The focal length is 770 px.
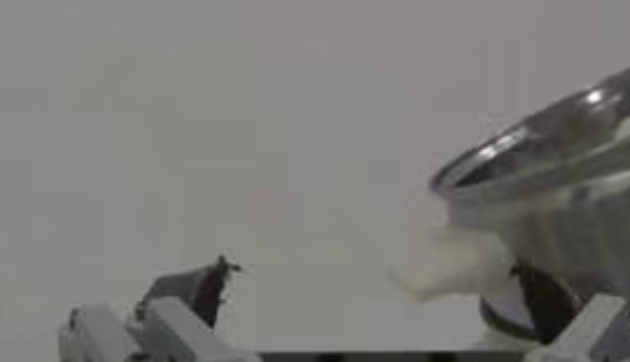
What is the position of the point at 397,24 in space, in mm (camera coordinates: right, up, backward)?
(74, 139, -674)

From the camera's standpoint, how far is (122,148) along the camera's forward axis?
63.9cm

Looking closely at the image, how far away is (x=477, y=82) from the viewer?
68.6 centimetres

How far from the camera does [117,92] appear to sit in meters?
0.64

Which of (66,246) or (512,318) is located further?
(66,246)

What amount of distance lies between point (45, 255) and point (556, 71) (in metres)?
0.47

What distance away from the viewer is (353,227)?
0.67 m

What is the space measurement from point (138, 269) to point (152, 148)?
3.94 inches

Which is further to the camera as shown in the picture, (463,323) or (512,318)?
(463,323)

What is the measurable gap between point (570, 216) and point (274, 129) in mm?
389

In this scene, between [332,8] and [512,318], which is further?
[332,8]

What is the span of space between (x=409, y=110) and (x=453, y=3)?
4.18 inches

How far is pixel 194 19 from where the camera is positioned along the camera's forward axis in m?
0.65

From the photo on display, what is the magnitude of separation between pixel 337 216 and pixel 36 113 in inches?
10.37

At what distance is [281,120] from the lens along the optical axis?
66.0cm

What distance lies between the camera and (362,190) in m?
0.67

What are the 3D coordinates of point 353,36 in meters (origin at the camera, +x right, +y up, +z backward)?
(0.034, 0.127, -0.668)

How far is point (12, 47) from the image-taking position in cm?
62.1

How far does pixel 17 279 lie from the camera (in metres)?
0.63

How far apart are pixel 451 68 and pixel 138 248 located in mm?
311

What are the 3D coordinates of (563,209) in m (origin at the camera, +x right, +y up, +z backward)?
(0.097, -0.010, -0.300)
